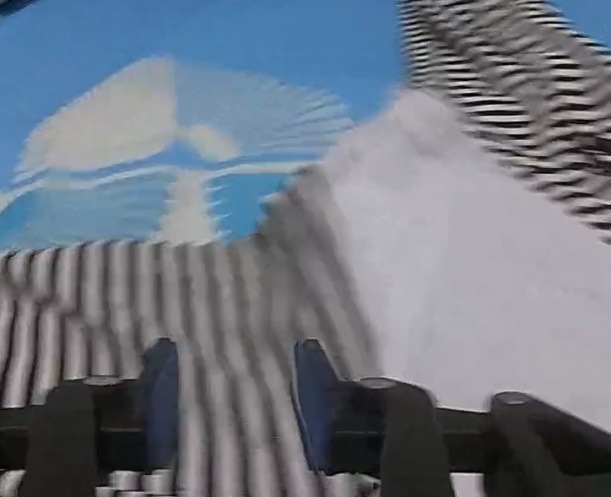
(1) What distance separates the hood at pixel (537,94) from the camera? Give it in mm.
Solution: 497 millimeters.
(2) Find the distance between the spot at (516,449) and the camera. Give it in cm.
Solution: 8.5 centimeters.
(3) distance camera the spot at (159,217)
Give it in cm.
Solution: 41.0 centimeters.
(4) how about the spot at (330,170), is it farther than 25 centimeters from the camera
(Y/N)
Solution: Y.
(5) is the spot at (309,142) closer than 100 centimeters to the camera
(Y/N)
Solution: Y.
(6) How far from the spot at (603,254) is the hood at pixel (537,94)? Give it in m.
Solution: 0.168 meters.
